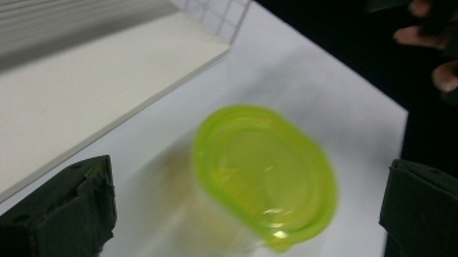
<question>Can I get the width of the yellow-green lid at column 263, row 168? Say it as you would aloud.</question>
<answer>ten centimetres</answer>
<question>depth of the yellow-green lid at column 263, row 168
Say it as you would aloud.</question>
<answer>twenty centimetres</answer>
